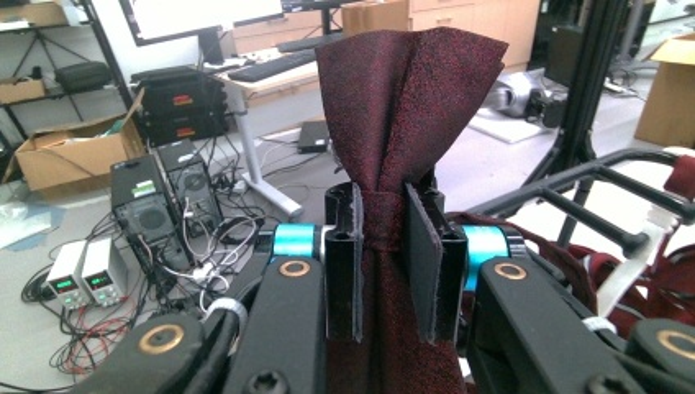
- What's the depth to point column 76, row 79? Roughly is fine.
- 2.1m
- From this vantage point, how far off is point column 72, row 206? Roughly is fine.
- 1.9m
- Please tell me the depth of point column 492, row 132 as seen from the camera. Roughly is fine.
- 2.2m
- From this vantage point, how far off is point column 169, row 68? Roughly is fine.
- 2.4m
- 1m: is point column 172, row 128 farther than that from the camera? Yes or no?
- yes
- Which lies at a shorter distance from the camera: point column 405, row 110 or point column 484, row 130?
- point column 405, row 110
